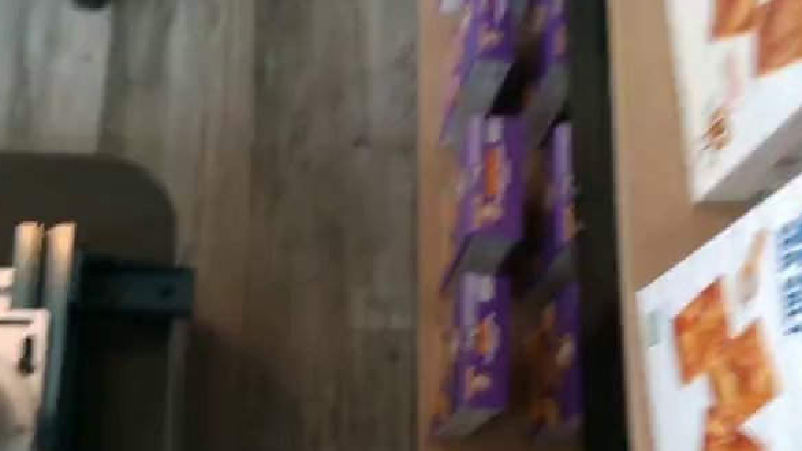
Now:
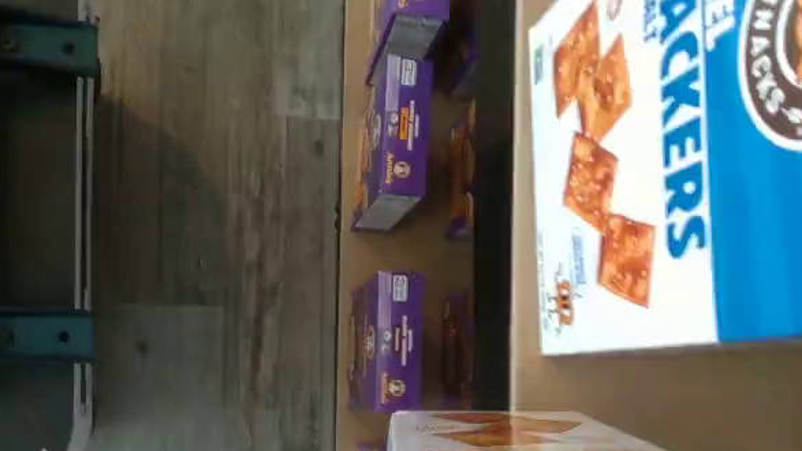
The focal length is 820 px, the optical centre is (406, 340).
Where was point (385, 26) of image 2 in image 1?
[460, 244]
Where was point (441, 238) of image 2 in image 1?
[520, 440]
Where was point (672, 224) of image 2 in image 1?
out of view
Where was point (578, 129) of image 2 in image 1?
[712, 403]
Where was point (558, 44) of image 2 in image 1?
[676, 313]
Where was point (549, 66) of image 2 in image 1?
[668, 331]
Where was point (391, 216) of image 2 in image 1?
[471, 424]
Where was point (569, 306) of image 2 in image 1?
out of view
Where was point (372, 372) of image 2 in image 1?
out of view
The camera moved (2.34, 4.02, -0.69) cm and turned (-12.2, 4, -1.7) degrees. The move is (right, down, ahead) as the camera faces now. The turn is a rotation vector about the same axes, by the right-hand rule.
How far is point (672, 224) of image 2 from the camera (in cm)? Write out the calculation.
In image 1: out of view, so can't triangulate
Estimated depth ≈ 24.4 cm
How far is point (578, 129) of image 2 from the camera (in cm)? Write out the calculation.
In image 1: (712, 403)
Lens distortion: small
Without the rotation = (712, 403) rotated by (12.2, -4, 1.7) degrees = (650, 236)
Parallax in y = 236 − 129 = 107 px
Pixels from centre = 236 − 340 = -104 px
Depth = (focal length × move down − pixels from centre × move ahead) ÷ parallax = (820 × 4.02 − (-104) × (-0.69)) ÷ 107 = (3296.4 − 71.76) ÷ 107 = 3224.64 ÷ 107 = 30.1 cm
